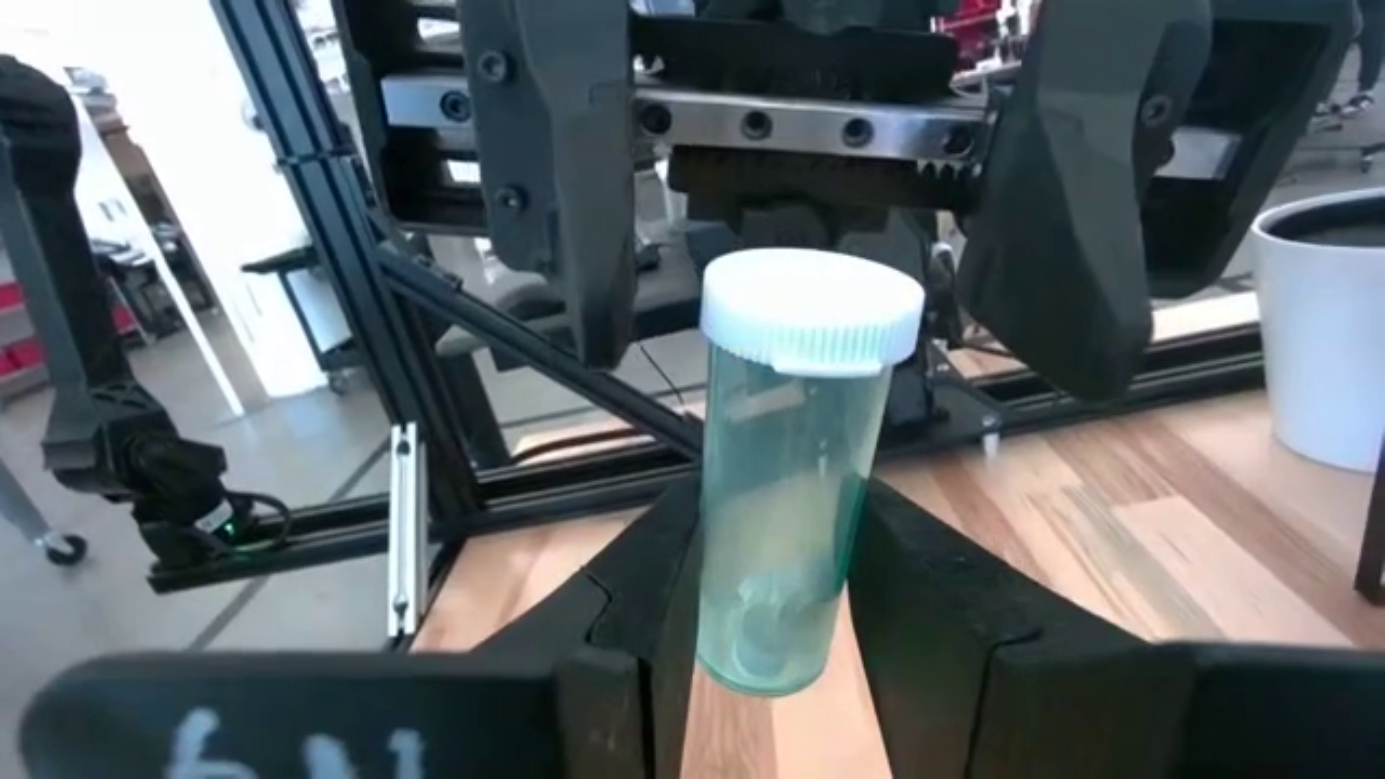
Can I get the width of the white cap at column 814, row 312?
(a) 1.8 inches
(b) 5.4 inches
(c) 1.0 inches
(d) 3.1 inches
(c)
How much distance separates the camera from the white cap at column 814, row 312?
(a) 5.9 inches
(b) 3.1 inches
(b)
